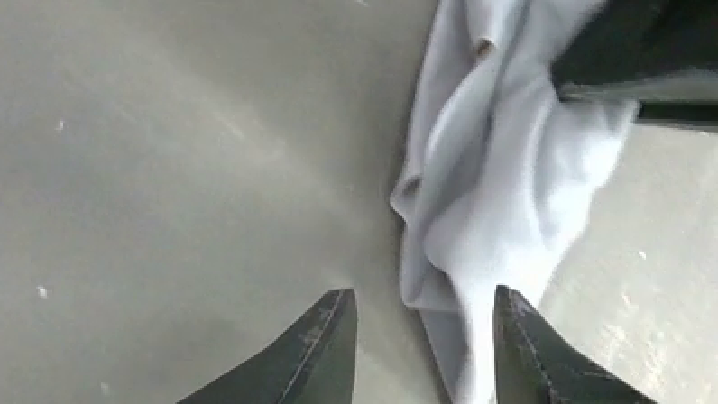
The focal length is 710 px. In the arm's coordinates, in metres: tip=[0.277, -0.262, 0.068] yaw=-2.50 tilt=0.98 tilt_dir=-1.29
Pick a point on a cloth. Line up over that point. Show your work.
Cloth: at (506, 166)
Going straight down, the gripper lands at: (335, 290)
Error right in the picture ≈ 0.047 m
Error up in the picture ≈ 0.035 m
Picture right, in the arm's axes = (cos(yaw), sin(yaw)) = (cos(-2.50), sin(-2.50)) = (-0.801, -0.598)
Picture up, in the arm's axes = (-sin(yaw), cos(yaw)) = (0.598, -0.801)
Move = error right × picture right + error up × picture up = 0.047 × (-0.801, -0.598) + 0.035 × (0.598, -0.801) = (-0.017, -0.056) m
Goal = tip + move = (0.277, -0.262) + (-0.017, -0.056) = (0.260, -0.318) m
Length of the move = √((-0.017)² + (-0.056)²) = 0.059 m
Lined up before moving (within 0.02 m)? 0.059 ≥ 0.02, so no
